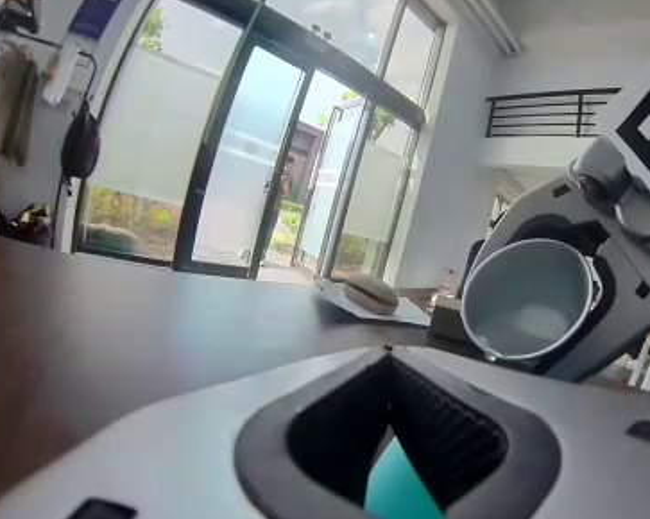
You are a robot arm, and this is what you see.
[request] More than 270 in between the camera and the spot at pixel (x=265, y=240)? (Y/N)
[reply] N.
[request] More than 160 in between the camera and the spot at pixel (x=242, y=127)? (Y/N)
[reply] N.
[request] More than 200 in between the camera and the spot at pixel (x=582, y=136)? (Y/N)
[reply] N.
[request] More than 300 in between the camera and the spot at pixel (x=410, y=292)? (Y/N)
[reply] N.
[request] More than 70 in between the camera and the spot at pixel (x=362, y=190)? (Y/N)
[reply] Y.
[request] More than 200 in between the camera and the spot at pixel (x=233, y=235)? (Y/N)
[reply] N.
